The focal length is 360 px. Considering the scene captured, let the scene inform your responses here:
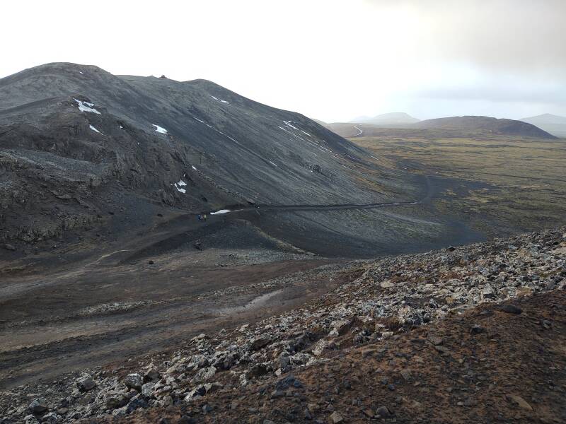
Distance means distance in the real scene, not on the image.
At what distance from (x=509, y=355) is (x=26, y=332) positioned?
798 inches

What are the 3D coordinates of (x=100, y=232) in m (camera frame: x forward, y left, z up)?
(32.53, 16.37, -1.80)

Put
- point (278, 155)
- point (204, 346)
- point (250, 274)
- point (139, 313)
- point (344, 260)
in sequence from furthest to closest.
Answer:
point (278, 155)
point (344, 260)
point (250, 274)
point (139, 313)
point (204, 346)

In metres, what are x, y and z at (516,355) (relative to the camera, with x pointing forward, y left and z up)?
(8.30, -5.34, -3.29)

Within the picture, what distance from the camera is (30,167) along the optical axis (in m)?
32.5

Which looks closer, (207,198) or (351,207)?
(207,198)

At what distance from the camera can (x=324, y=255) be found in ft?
132

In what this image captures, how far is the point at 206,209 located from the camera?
44031 millimetres

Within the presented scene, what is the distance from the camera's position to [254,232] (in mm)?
41250

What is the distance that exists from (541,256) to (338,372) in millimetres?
10158

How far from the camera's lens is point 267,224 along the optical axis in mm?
46125

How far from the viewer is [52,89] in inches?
2175

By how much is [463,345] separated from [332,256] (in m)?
31.3

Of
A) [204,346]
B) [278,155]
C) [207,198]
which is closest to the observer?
[204,346]

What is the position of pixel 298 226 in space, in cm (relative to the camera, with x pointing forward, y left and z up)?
(4888, -214, -195)

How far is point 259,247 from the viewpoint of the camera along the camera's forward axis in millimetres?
38406

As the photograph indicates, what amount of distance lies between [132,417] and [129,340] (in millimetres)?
9249

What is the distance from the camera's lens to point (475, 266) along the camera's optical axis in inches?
588

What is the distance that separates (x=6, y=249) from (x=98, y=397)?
22.2 m

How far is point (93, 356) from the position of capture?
1509cm

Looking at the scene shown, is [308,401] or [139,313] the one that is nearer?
[308,401]

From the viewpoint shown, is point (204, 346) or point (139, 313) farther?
point (139, 313)

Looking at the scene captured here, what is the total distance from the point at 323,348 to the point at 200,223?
101 feet
